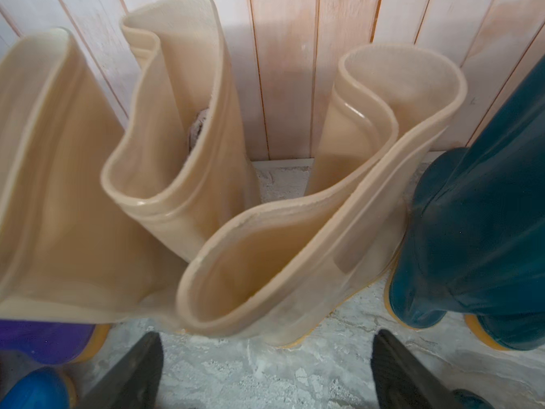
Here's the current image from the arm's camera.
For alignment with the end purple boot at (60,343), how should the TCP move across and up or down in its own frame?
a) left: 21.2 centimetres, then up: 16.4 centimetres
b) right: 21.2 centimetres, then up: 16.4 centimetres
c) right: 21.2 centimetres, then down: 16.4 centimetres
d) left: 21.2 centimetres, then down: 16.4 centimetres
d) left: 21.2 centimetres, then down: 16.4 centimetres

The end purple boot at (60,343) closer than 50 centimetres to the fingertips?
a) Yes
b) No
a) Yes

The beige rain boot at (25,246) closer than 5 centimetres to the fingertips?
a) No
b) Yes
a) No

